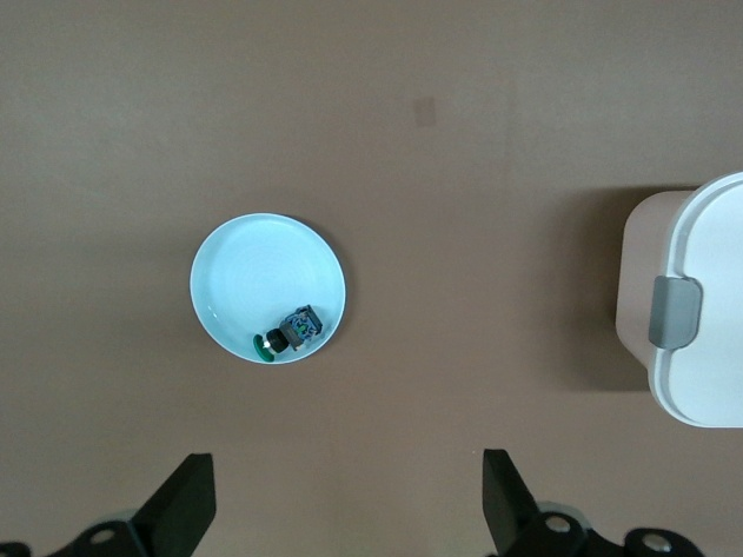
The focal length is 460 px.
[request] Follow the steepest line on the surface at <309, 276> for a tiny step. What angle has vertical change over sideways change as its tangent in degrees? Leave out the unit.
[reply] 2
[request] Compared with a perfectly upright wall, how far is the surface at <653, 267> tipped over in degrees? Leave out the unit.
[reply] 13
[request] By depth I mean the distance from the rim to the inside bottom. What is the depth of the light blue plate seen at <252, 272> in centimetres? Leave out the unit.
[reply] 2
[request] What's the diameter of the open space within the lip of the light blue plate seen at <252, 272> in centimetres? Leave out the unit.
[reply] 17
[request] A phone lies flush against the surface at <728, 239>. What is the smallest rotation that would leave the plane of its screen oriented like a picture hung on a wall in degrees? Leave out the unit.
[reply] 89
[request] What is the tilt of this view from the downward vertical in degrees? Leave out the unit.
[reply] 14
